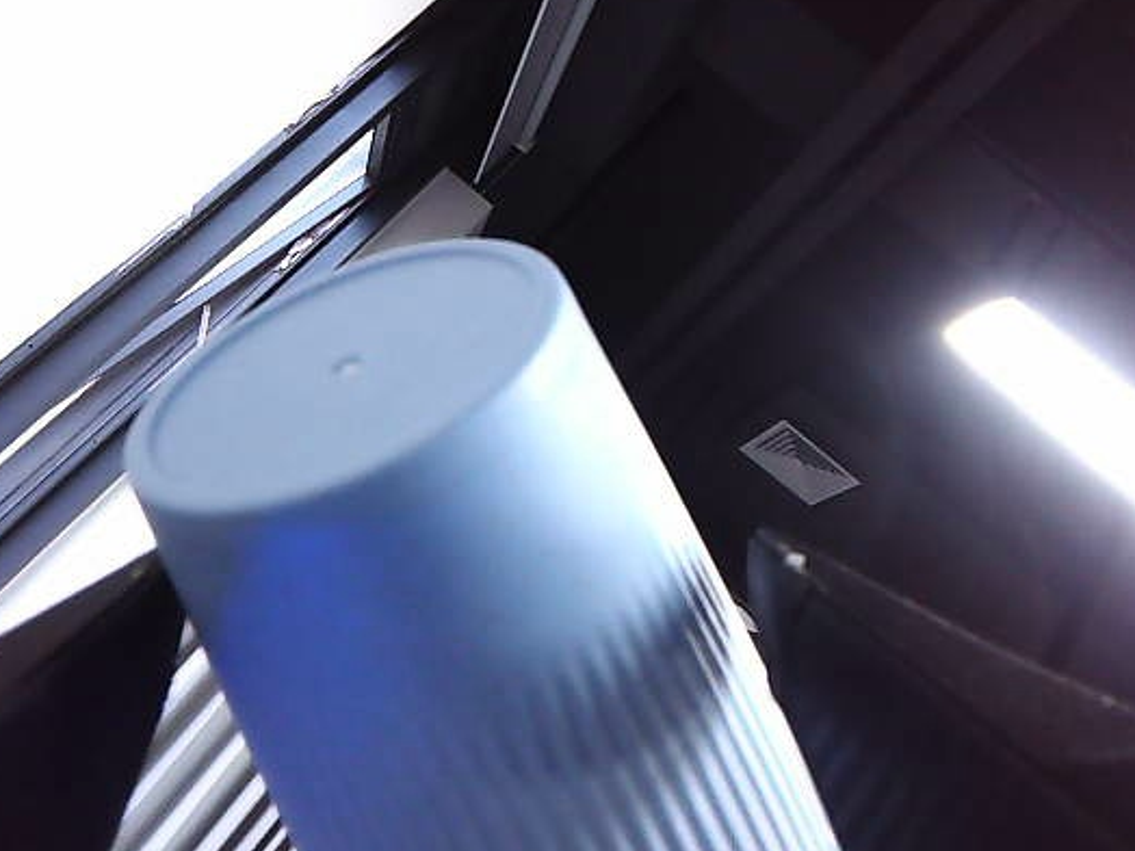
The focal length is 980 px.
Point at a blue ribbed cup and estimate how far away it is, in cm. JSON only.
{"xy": [479, 646], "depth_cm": 9.9}
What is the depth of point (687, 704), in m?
0.107
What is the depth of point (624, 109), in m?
2.839
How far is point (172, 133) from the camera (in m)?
1.374
